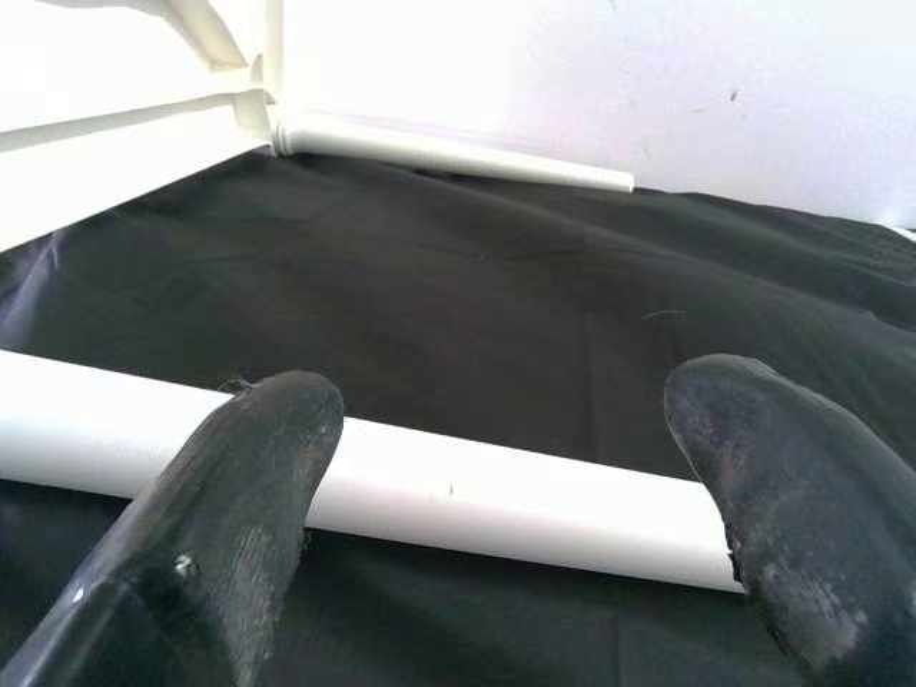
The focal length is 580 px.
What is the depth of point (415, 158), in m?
0.585
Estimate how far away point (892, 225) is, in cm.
64.0
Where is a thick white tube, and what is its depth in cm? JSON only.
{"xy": [301, 132], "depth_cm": 58.2}
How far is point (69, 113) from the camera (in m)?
0.314
